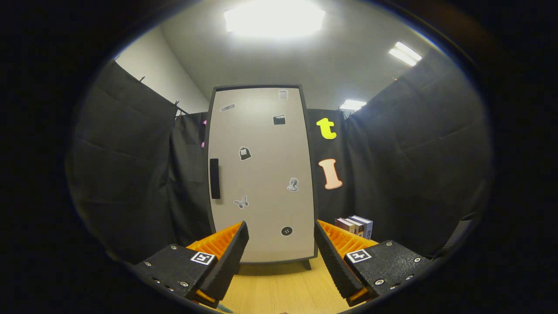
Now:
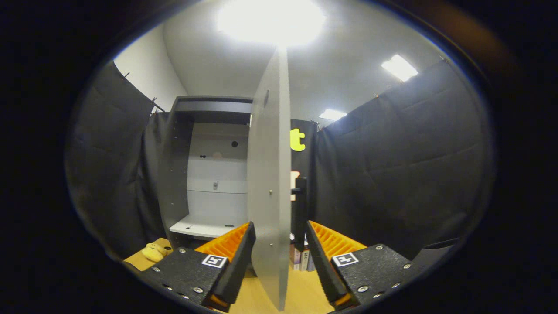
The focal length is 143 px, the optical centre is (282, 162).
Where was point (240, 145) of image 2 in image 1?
hidden
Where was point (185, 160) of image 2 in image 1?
hidden
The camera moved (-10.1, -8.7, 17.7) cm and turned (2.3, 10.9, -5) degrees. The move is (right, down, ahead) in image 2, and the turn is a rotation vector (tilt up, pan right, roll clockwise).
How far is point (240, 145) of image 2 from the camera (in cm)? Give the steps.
Match in image 1: hidden, so can't triangulate
Depth ≈ 77.1 cm
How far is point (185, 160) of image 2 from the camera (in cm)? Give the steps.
Match in image 1: hidden, so can't triangulate
Depth ≈ 60.7 cm
